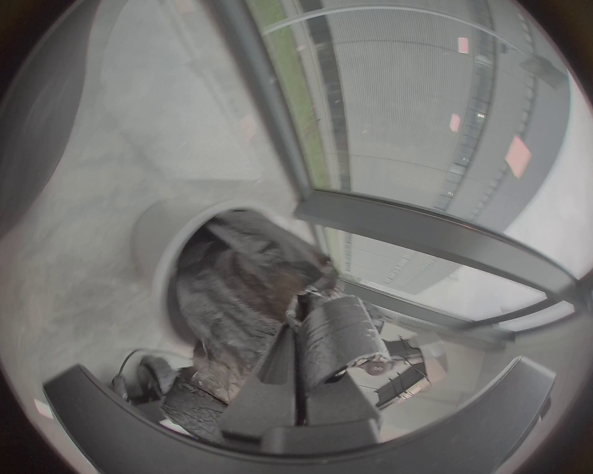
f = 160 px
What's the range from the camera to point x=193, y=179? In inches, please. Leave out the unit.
12.0

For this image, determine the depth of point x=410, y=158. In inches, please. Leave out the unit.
17.0

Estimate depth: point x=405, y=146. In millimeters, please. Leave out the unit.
410

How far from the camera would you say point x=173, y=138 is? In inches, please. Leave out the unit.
9.3

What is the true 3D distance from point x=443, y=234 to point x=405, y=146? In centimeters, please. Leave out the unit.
37.8

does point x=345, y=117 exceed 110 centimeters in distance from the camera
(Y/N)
N

